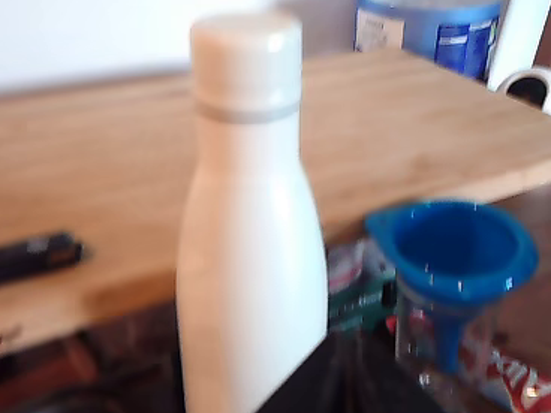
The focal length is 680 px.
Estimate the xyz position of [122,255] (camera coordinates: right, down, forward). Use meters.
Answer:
(-0.077, 0.025, 0.350)

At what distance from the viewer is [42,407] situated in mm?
379

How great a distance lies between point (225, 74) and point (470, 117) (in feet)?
1.076

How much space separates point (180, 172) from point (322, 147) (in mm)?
109

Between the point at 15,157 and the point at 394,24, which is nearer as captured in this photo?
the point at 15,157

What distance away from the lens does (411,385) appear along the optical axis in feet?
0.345

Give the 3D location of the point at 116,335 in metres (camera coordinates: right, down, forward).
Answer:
(-0.100, 0.082, 0.437)

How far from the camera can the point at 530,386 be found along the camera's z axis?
43.7cm

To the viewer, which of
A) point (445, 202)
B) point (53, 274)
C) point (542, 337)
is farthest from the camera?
point (542, 337)

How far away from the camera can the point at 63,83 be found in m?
0.657

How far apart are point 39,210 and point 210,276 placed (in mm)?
147

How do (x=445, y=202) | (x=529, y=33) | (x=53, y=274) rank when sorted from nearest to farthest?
(x=53, y=274), (x=445, y=202), (x=529, y=33)

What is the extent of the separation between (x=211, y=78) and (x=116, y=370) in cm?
22.7

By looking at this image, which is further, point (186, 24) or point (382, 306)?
point (186, 24)

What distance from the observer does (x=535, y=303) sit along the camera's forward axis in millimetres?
552

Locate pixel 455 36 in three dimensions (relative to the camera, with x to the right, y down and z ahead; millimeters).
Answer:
(177, -167, 654)

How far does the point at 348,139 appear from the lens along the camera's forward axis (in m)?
0.496

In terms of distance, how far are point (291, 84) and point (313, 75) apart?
0.360 metres

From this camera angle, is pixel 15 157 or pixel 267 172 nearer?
pixel 267 172

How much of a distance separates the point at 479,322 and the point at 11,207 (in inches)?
10.57

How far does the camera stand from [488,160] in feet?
1.513

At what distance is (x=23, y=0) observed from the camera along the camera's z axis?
61.2 centimetres

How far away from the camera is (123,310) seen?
0.336 m
